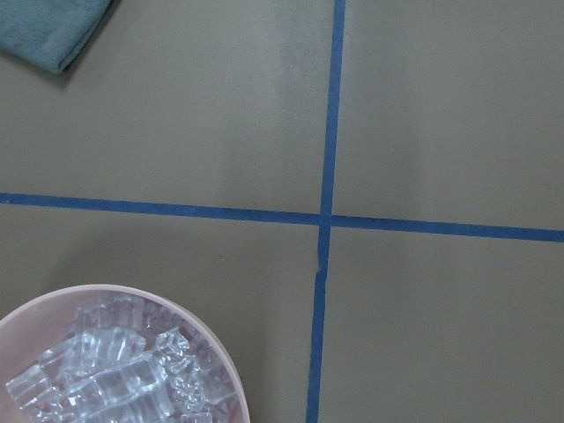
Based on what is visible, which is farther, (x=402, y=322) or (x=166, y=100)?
(x=166, y=100)

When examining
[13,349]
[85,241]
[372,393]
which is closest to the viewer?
[13,349]

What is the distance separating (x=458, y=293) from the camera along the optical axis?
1.145 feet

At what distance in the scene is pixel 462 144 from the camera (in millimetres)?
361

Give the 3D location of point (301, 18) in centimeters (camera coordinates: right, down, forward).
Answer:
(1.7, -17.8, 37.9)

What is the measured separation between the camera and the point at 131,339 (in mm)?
295

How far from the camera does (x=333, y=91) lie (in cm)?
37.1

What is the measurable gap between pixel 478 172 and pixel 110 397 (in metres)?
0.346

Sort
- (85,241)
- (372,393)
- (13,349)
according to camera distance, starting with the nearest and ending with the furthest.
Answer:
(13,349) → (372,393) → (85,241)

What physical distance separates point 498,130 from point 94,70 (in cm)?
37.3

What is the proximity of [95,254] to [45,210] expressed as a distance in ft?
0.206

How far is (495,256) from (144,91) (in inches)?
13.64

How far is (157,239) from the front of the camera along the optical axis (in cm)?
36.4

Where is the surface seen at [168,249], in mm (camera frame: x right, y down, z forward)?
(-102, 35, 362)

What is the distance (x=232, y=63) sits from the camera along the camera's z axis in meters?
0.377

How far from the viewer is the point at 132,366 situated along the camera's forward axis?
0.957 ft

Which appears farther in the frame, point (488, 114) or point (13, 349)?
point (488, 114)

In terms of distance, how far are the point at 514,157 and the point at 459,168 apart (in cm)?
4.9

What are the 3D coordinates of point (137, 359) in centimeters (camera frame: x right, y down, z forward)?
(-10.4, 10.7, 29.3)

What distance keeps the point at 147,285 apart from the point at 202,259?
0.175 ft

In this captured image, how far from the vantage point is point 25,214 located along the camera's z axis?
37.1cm

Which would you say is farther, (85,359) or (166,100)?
(166,100)

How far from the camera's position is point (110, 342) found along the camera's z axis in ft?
0.961
